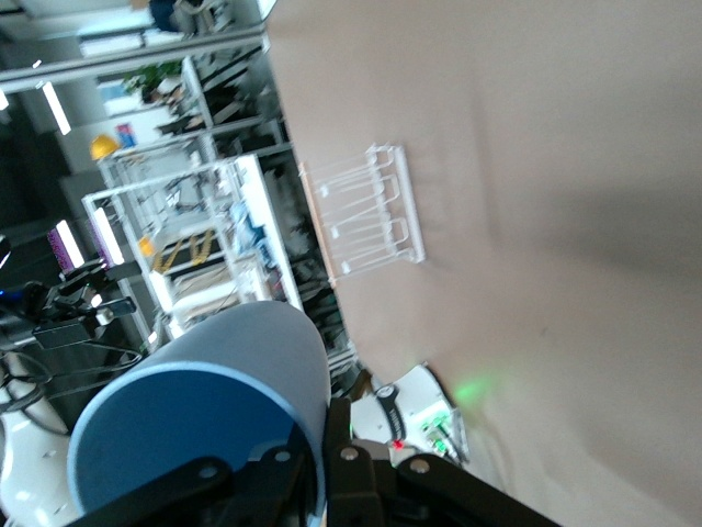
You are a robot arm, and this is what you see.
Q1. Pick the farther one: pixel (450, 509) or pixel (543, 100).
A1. Pixel (543, 100) is the more distant one.

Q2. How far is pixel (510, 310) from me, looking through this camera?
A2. That's 25.4 in.

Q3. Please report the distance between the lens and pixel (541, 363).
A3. About 24.5 in from the camera.

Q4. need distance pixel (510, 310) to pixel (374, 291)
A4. Straight line: 23.6 in.

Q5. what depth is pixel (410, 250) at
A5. I'd say 34.4 in.

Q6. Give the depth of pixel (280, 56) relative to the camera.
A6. Close to 50.7 in.

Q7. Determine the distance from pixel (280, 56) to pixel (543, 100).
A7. Roughly 40.9 in.

